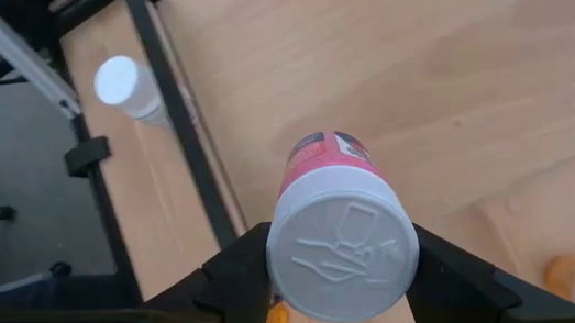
nearer item, point (332, 210) vs point (548, 66) = Point (332, 210)
farther target (point (101, 39), point (22, 230)) = Point (22, 230)
nearest to cam (point (118, 236)|point (478, 93)) = Point (478, 93)
straight-line distance point (372, 176) to point (118, 236) = 37.4 centimeters
point (372, 176) observed depth = 9.7 centimeters
real distance point (478, 93) to point (101, 39) = 43.9 centimeters
